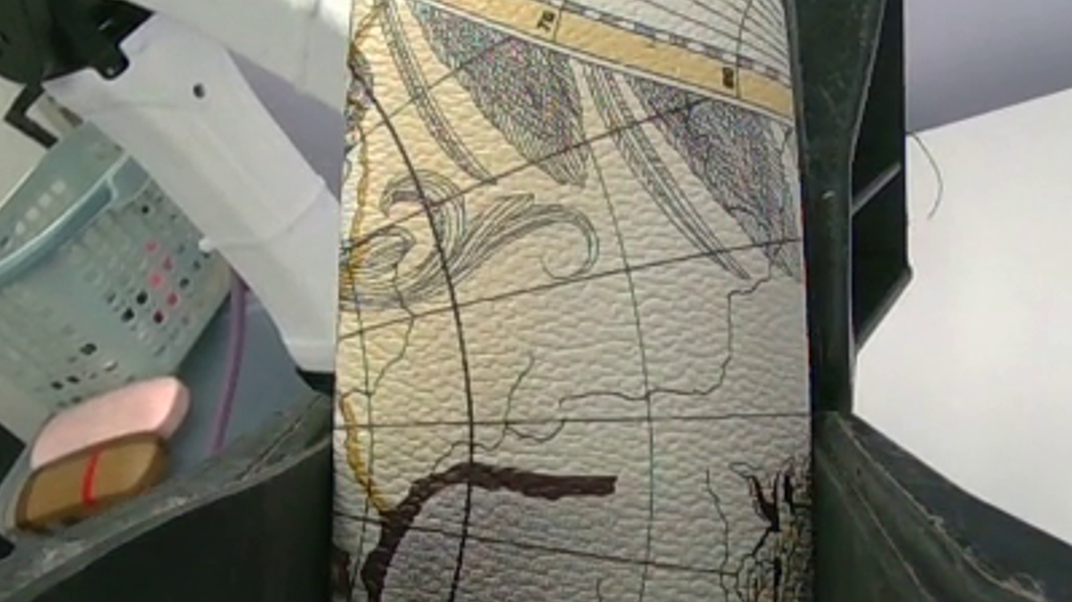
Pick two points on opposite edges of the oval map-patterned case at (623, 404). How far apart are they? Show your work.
True size ~ 5.8 cm
Opposite edges: (337, 404), (807, 404)
Apparent size = 807 - 337 = 470 px
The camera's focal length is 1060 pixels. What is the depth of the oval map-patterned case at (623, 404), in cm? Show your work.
Depth = focal length * true size / apparent size = 1060 * 5.8 / 470 = 13.1 cm
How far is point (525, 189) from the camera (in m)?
0.13
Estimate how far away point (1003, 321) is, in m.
0.56
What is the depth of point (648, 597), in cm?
12.4
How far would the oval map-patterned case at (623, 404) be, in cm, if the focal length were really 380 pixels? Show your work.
Depth = focal length * true size / apparent size = 380 * 5.8 / 470 = 4.7 cm
